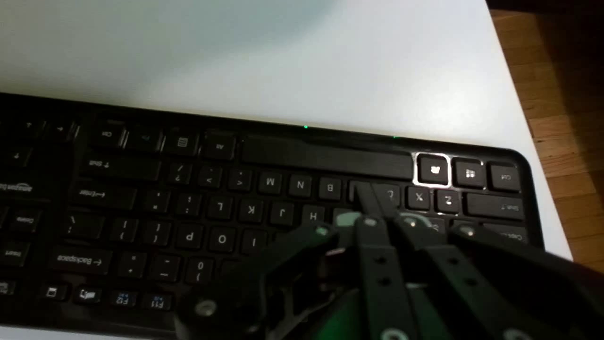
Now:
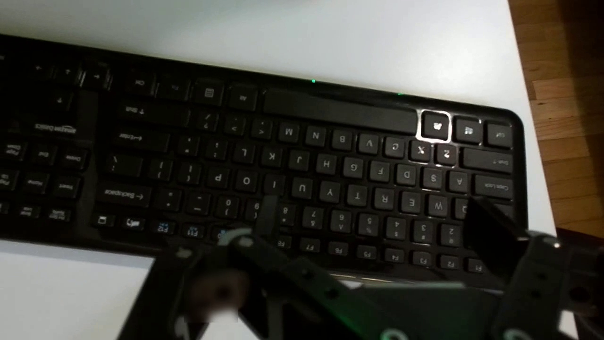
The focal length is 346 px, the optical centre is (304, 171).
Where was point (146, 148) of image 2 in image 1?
[109, 205]
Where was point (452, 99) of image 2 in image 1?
[450, 141]
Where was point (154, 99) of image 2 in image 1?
[121, 151]
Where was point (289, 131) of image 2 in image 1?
[271, 181]
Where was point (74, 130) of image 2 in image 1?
[30, 188]
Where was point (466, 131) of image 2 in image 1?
[467, 174]
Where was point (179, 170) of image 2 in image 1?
[145, 229]
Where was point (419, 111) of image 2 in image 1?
[414, 154]
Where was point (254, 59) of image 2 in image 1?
[233, 105]
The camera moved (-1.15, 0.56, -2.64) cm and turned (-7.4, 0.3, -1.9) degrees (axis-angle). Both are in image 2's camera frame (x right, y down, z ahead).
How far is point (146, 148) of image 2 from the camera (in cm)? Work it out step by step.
In image 1: (109, 205)
Lens distortion: small
Corrected for the turn = (109, 205) rotated by (7.4, -0.3, 1.9) degrees = (107, 154)
Disparity in x = 107 - 146 = -39 px
Pixels from centre = 107 - 304 = -197 px
Depth = (focal length × move right - pixels from centre × move ahead) / disparity = (346 × (-1.15) - (-197) × (-2.64)) / (-39) = (-397.9 - 520.08) / (-39) = -917.98 / (-39) = 23.5 cm
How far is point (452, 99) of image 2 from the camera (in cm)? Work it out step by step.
In image 1: (450, 141)
Lens distortion: small
Corrected for the turn = (450, 141) rotated by (7.4, -0.3, 1.9) degrees = (452, 100)
Disparity in y = 100 - 99 = 1 px, too small to triangulate
Estimated depth ≈ 27.3 cm
